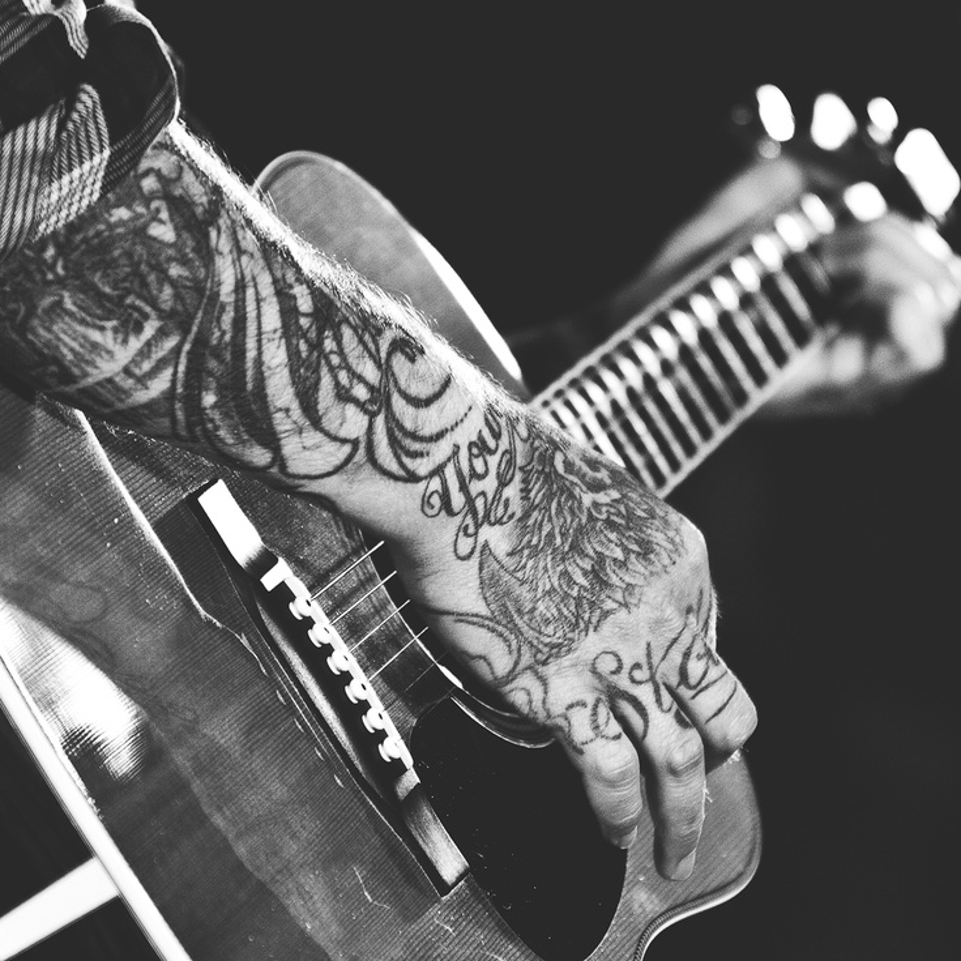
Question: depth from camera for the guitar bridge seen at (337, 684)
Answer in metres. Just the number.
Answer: 0.462

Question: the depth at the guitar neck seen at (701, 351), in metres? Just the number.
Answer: 0.695

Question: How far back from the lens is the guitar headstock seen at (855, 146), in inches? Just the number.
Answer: 30.2

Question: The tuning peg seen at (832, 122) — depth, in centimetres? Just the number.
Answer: 76.7

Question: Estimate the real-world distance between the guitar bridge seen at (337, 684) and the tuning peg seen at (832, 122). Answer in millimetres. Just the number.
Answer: 462

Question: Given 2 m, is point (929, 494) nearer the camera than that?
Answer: yes

